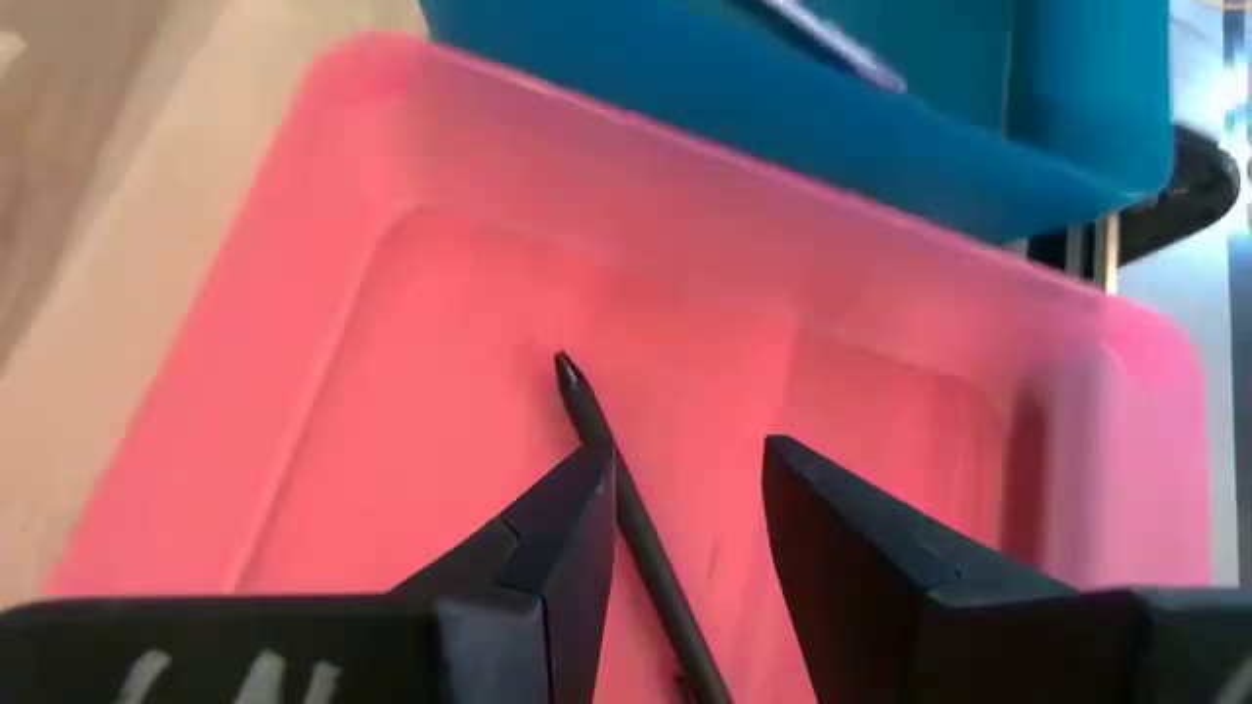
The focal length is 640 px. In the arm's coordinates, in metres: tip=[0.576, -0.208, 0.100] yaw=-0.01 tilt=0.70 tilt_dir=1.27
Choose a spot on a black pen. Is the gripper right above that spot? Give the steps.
Black pen: pixel (675, 609)
Where the gripper would land: (594, 501)
Gap right in the image ≈ 0.024 m
Gap up in the image ≈ -0.033 m
Image right, in the arm's axes = (cos(yaw), sin(yaw)) = (cos(-0.01), sin(-0.01)) = (1.000, -0.010)
Image up, in the arm's axes = (-sin(yaw), cos(yaw)) = (0.010, 1.000)
Move = gap right × image right + gap up × image up = 0.024 × (1.000, -0.010) + (-0.033) × (0.010, 1.000) = (0.024, -0.033) m
Target = tip + move = (0.576, -0.208) + (0.024, -0.033) = (0.600, -0.241) m
Length of the move = √(0.024² + (-0.033)²) = 0.041 m
Lined up (within 0.02 m)? 0.041 ≥ 0.02, so no
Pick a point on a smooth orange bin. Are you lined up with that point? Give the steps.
Smooth orange bin: pixel (484, 225)
Where the gripper would land: (594, 501)
Gap right in the image ≈ -0.042 m
Gap up in the image ≈ 0.092 m
Image right, in the arm's axes = (cos(yaw), sin(yaw)) = (cos(-0.01), sin(-0.01)) = (1.000, -0.010)
Image up, in the arm's axes = (-sin(yaw), cos(yaw)) = (0.010, 1.000)
Move = gap right × image right + gap up × image up = -0.042 × (1.000, -0.010) + 0.092 × (0.010, 1.000) = (-0.041, 0.092) m
Target = tip + move = (0.576, -0.208) + (-0.041, 0.092) = (0.535, -0.116) m
Length of the move = √((-0.041)² + 0.092²) = 0.101 m
Lined up (within 0.02 m)? 0.101 ≥ 0.02, so no
